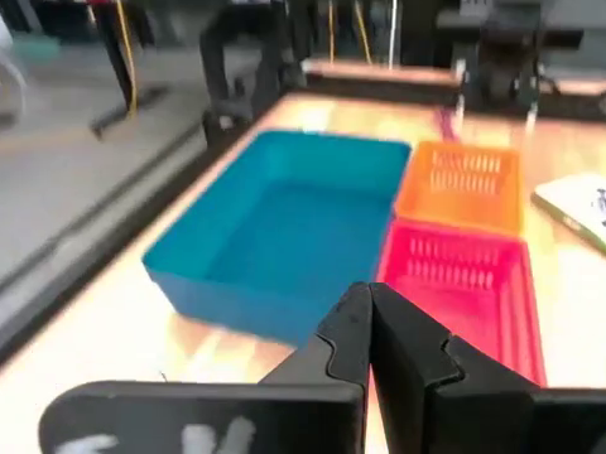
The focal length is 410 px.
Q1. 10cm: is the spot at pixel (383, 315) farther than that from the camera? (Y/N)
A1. N

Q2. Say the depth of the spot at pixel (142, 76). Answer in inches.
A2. I'd say 132.1in.

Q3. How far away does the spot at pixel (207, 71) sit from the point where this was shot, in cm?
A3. The camera is 244.1cm from the spot at pixel (207, 71).

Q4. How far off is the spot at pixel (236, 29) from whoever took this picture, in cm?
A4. Maybe 242.2cm.

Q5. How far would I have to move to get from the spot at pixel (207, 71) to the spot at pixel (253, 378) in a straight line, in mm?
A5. ~2426mm

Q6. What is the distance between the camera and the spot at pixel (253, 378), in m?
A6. That's 0.310m.

